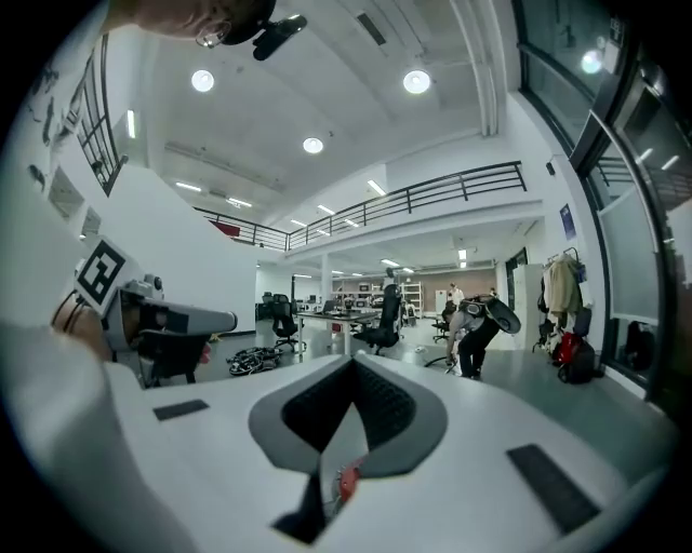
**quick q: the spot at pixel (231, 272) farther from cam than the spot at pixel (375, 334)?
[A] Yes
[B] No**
A

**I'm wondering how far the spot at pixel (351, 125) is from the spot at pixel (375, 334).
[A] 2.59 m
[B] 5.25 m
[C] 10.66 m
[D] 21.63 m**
B

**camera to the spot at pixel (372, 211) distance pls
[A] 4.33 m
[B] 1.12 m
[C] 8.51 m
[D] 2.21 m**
A

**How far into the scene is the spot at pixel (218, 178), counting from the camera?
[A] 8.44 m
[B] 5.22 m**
B

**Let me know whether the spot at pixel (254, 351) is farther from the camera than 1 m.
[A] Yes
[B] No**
A

